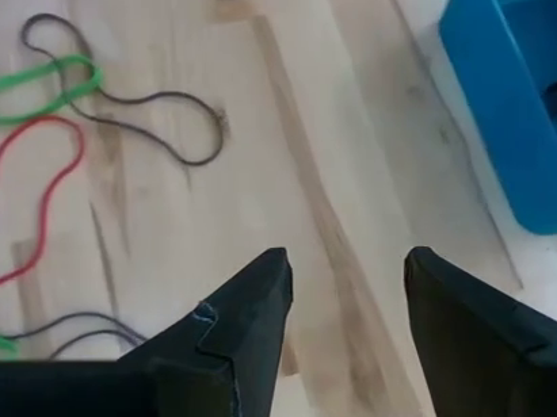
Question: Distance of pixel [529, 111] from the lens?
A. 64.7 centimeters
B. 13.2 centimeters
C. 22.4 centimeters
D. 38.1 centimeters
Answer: C

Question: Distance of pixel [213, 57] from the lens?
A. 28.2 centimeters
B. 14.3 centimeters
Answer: A

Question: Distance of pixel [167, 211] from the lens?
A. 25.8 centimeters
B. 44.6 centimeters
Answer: A

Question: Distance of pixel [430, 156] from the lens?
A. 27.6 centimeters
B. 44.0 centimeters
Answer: A

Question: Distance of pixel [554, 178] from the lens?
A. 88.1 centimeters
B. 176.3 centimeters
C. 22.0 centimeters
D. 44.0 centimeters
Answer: C

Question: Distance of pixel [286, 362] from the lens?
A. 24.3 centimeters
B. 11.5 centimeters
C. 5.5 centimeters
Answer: A

